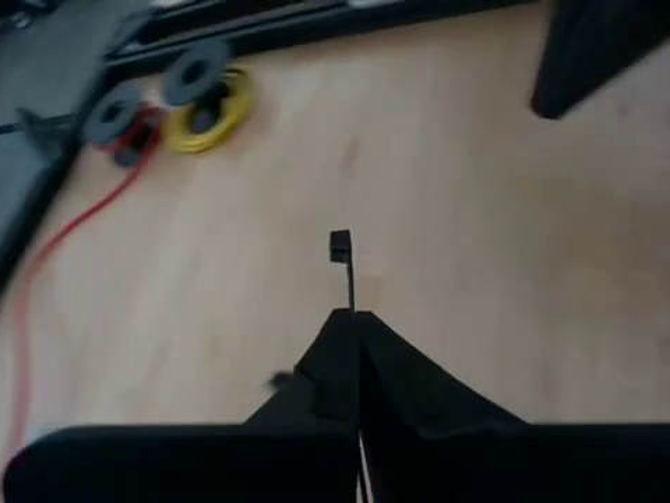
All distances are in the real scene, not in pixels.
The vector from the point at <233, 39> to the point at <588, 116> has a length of 27.8 cm.
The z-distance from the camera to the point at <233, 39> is 37.5 cm.
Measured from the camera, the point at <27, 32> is 299.5 cm away.
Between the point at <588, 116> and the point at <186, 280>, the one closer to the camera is the point at <588, 116>.
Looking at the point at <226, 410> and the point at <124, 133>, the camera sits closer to the point at <226, 410>.
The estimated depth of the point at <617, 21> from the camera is 14.5 cm.
